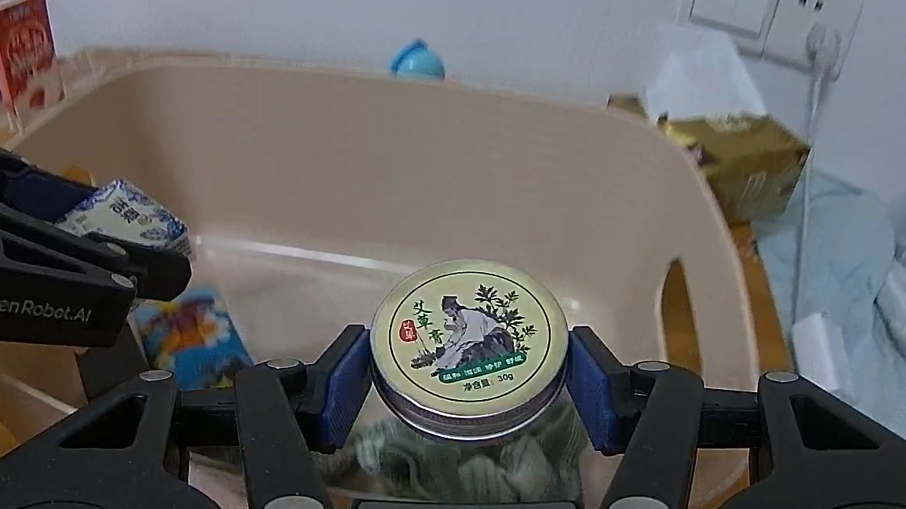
Would you say the round balm tin seen at 468,342 is narrower than 18 mm?

no

With the round balm tin seen at 468,342 as reference, answer right or left: where is the beige bin seen at 316,187 in the image?

left

Starting from the wall socket, which way in the image do you go to reach the beige bin seen at 316,187: up or down?

down

The beige bin seen at 316,187 stays where it is. Does the wall socket need to be moved left or right to reach it?

left

Picture-wise, does getting the round balm tin seen at 468,342 to the beige bin seen at 316,187 require moving it down or up?

up

What depth direction, closer to the camera or farther from it, takes the round balm tin seen at 468,342 to the beige bin seen at 316,187?

farther

